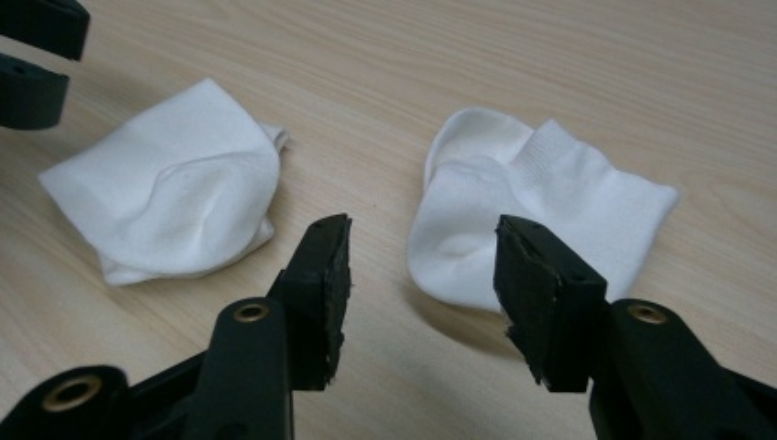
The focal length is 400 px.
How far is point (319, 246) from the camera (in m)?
0.081
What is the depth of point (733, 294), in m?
0.155
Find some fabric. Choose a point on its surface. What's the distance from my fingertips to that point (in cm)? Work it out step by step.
Where the fingertips would meet: pixel (419, 242), depth ~ 11.2 cm
Fabric: pixel (164, 193), depth ~ 14.5 cm
Ahead = object depth - fingertip depth = 14.5 - 11.2 = 3.3 cm
Right of the fingertips ~ -9.1 cm
Down from the fingertips ~ -1.6 cm
Straight-line distance = sqrt(ahead**2 + right**2 + down**2) = sqrt(3.3**2 + (-9.1)**2 + (-1.6)**2) = 9.8 cm
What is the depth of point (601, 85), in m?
0.227
